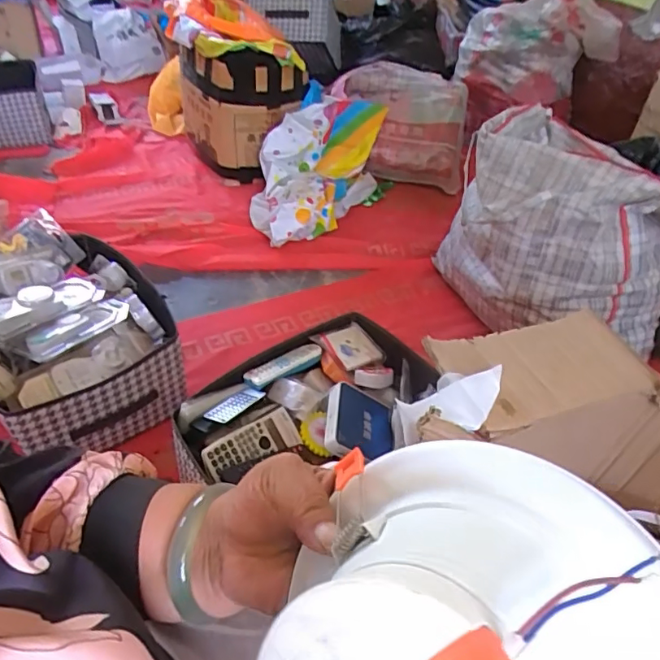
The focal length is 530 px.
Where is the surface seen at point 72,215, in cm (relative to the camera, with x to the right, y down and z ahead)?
(-76.2, -33.8, 158.0)

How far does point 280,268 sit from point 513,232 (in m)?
0.660

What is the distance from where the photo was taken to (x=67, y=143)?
2.073 m

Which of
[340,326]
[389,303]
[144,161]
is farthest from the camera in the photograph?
[144,161]

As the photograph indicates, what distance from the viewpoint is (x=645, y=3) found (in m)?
1.762

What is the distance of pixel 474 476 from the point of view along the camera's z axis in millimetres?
231

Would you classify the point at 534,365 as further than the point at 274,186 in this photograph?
No

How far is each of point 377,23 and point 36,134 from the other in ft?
5.226

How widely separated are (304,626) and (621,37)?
7.341ft

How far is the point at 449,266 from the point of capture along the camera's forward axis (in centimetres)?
134.0

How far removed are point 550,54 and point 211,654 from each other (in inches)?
76.73

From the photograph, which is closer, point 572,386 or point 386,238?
point 572,386

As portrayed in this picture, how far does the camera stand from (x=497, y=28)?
1.728 meters

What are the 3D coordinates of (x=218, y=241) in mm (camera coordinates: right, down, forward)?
(-319, -252, 1523)

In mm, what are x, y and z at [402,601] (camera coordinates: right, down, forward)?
(23, 85, 167)

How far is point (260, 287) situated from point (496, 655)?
127.8cm

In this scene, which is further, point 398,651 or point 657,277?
point 657,277

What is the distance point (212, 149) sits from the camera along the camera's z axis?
1.859 meters

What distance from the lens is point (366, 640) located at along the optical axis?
168 millimetres

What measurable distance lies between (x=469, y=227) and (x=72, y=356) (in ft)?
2.743

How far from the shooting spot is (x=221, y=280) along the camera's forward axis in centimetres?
142.6

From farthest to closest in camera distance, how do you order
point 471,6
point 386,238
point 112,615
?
1. point 471,6
2. point 386,238
3. point 112,615

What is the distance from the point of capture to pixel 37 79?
2.319 m
